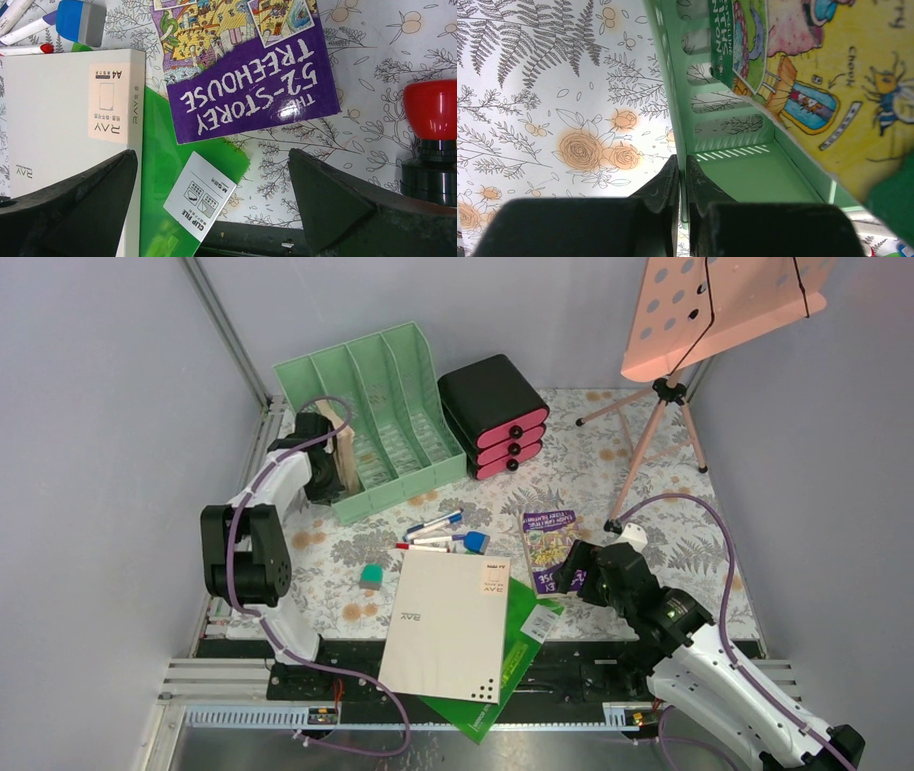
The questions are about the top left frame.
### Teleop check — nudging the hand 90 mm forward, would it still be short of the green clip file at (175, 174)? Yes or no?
No

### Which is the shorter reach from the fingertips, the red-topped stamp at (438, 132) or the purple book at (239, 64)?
purple book

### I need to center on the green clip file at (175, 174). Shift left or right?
left

